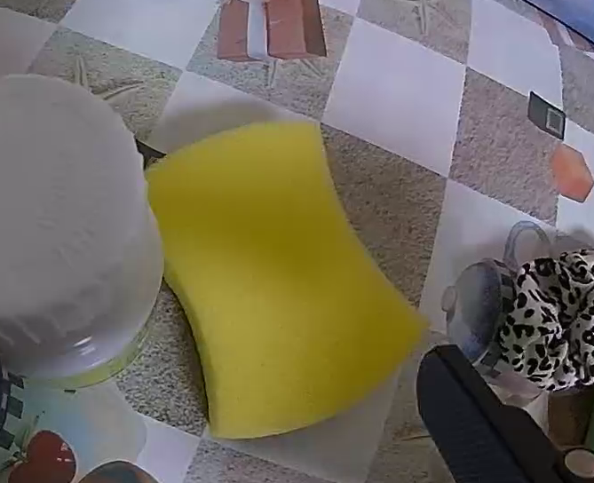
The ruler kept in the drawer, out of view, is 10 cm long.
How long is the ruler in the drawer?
10 cm.

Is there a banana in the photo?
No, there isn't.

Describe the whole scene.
A yellow sponge with curved sides lies on a surface with a checked pattern of pale and speckled squares. A whitish rounded container is on the left, and a black-and-white spotted fabric item is on the right beside a small bluish object with a handle. Part of a dark gripper shows at the lower right.

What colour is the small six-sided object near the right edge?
The small six-sided object is orange.

Could you work out the distance between the sponge near [271, 274] and the spot at [490, 434]?
Around 95 millimetres.

